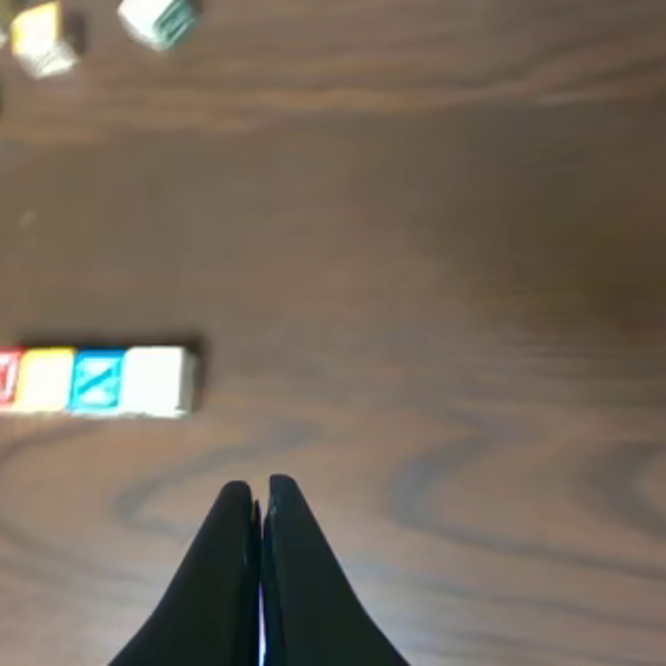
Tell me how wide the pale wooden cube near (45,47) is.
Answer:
3.7 cm
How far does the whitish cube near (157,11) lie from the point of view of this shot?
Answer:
42.4 cm
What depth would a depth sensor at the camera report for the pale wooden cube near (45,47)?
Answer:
44.5 cm
